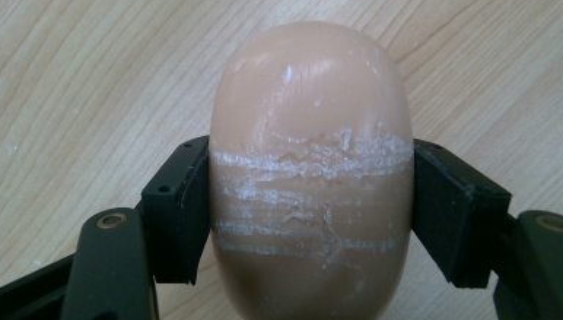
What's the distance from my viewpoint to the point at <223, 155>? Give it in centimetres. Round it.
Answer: ~7 cm.
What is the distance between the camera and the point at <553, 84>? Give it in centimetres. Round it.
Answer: ~12 cm.
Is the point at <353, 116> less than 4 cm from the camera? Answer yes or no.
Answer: No.
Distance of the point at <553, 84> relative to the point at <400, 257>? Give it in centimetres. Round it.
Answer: ~10 cm.
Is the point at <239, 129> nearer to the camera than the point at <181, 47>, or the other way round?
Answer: The point at <239, 129>.
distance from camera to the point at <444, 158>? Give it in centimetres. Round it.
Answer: ~8 cm.
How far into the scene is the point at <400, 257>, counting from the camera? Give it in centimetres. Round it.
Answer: ~8 cm.
